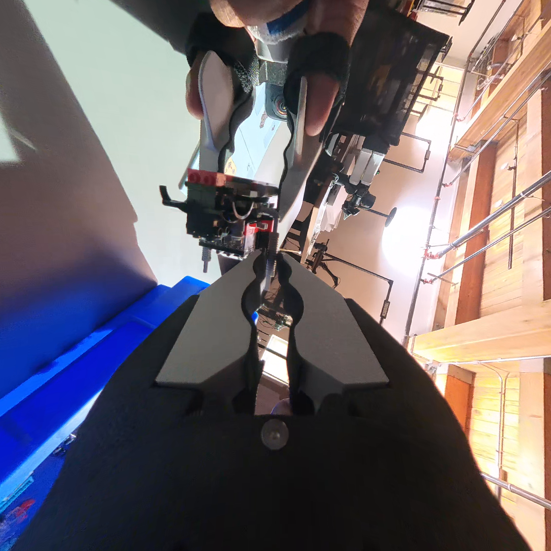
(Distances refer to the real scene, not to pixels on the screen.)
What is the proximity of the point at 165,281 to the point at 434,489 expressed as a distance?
244mm

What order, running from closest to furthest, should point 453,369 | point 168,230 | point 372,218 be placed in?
1. point 168,230
2. point 453,369
3. point 372,218

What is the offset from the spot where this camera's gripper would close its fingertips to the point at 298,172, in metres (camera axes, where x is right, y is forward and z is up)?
(0.017, 0.007, 0.057)

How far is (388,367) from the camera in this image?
7.0 centimetres

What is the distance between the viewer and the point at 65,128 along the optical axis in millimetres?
112

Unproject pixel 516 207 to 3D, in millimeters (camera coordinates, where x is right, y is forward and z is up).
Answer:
(3687, 3534, 1042)

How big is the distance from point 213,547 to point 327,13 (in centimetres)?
20.6

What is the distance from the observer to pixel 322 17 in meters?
0.125

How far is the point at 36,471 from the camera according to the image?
0.578 feet

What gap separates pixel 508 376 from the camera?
2.681m

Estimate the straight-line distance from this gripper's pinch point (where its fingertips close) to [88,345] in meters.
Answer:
0.148

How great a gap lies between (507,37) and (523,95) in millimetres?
1791

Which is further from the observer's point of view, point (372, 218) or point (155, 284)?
point (372, 218)

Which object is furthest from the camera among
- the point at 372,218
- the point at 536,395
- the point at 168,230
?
the point at 372,218

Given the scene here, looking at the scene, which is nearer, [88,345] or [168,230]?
[88,345]

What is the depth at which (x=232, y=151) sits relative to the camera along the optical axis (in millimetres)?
175

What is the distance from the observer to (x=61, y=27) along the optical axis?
0.320 ft

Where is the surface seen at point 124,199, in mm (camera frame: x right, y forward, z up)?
(-103, 158, 52)

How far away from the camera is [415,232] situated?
465.8 cm

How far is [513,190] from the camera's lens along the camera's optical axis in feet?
12.314

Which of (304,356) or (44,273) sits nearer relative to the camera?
(304,356)

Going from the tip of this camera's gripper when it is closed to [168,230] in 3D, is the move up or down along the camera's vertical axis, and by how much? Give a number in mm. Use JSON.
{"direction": "up", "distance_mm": 27}

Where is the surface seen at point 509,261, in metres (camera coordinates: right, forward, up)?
(3.294, 3.254, 0.196)

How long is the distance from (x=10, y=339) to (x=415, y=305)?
481.0cm

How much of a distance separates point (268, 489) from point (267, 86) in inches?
11.71

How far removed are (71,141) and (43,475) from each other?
0.252 metres

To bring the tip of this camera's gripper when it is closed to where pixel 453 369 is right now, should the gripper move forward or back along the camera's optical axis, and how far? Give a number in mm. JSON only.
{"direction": "forward", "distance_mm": 3031}
